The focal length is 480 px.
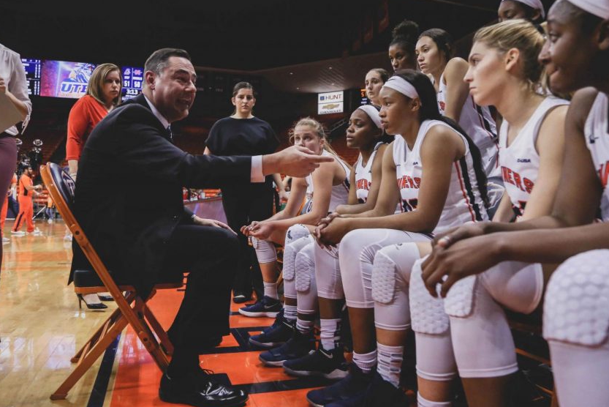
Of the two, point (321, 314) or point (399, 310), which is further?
point (321, 314)

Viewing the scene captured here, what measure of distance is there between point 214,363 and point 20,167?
12.3m

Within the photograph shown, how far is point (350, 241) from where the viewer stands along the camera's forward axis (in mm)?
1804

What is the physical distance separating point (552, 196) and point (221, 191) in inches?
124

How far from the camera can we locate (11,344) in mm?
2573

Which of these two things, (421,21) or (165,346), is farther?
(421,21)

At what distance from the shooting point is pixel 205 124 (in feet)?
69.2

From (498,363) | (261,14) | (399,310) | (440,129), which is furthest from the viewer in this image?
(261,14)

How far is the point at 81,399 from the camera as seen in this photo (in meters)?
1.94

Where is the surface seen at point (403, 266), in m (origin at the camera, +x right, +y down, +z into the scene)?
(0.32, 0.21, 1.57)

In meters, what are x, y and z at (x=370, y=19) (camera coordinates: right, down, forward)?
(1.61, -4.51, 11.76)

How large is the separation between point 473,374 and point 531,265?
264mm

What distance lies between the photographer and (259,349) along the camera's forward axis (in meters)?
2.72

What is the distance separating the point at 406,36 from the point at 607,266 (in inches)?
111

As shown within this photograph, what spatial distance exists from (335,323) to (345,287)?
1.53 ft

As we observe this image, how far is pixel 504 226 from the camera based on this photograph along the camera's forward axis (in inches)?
41.9

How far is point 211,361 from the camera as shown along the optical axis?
2475 millimetres

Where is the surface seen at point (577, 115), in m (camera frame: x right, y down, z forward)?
(0.63, -0.20, 1.11)

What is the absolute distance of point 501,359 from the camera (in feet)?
3.36

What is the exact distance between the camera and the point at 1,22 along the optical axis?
14.4m

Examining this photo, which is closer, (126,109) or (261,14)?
(126,109)

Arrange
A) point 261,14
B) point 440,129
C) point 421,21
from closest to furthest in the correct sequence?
point 440,129
point 421,21
point 261,14

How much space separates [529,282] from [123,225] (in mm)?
1509
